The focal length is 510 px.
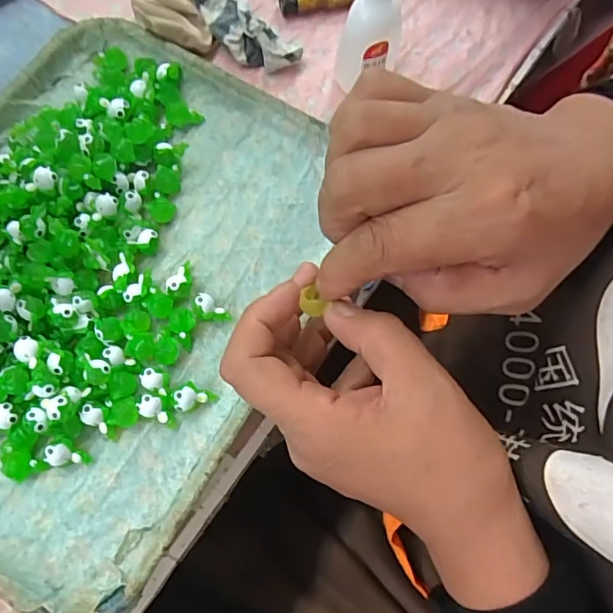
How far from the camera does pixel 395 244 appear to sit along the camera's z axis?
0.669 ft

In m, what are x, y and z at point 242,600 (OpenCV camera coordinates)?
(-0.057, 0.257, 0.421)

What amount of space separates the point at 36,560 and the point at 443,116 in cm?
29.9

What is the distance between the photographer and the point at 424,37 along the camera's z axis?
42.2cm

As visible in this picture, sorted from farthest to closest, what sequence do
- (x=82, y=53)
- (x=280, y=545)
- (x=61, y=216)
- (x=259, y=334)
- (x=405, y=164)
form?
(x=280, y=545)
(x=82, y=53)
(x=61, y=216)
(x=259, y=334)
(x=405, y=164)

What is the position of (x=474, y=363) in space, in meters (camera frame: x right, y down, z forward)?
(0.101, 0.037, 0.323)

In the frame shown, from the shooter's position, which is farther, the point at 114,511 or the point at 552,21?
the point at 552,21

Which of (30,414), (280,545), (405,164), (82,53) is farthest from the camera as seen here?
(280,545)

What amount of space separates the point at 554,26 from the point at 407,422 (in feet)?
1.315

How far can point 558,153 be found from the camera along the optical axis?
0.217m

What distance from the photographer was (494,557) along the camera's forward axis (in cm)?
20.9

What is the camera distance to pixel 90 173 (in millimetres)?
319

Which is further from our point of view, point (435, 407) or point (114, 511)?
point (114, 511)

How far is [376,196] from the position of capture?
201 mm

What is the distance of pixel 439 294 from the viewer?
0.232 m

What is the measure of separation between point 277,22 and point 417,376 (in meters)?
0.325

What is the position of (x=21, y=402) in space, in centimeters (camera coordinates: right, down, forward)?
(-16.5, 5.6, 27.3)

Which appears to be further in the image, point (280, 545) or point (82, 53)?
point (280, 545)

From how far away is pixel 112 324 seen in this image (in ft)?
0.976

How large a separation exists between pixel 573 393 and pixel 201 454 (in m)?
0.201

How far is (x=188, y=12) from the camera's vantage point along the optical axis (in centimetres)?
39.6

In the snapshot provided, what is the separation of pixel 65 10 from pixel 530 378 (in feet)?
1.425

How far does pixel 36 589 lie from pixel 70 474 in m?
0.061
